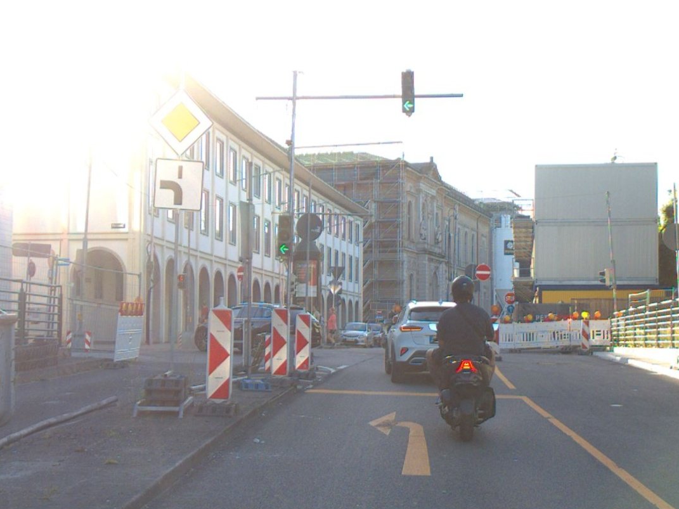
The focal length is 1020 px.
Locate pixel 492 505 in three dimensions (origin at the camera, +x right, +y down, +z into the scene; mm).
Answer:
(1138, 1771, 7511)

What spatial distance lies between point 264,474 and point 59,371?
449 inches

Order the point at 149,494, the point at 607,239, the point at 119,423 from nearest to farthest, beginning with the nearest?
the point at 149,494
the point at 119,423
the point at 607,239

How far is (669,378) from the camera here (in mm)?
21199

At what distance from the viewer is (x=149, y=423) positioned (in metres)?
11.1

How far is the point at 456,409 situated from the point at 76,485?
15.0 feet

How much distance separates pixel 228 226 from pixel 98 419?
148 ft

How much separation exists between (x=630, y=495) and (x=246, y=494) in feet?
9.83

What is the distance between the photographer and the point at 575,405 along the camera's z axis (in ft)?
48.6

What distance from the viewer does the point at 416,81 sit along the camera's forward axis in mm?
21195

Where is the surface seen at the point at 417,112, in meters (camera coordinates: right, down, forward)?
(1.60, -2.76, 20.99)

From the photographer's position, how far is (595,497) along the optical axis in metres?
7.85

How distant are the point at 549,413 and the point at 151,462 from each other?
272 inches

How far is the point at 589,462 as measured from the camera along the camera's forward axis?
31.3ft

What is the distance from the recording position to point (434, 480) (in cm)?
851

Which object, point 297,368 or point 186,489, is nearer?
point 186,489

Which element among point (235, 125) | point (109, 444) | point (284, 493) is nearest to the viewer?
point (284, 493)

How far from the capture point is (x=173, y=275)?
1862 inches

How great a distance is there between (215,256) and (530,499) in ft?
151

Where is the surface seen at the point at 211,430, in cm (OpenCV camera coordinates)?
(-131, 171, 1046)

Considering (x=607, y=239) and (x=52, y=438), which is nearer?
(x=52, y=438)

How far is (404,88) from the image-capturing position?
20865 mm

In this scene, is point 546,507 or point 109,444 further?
point 109,444
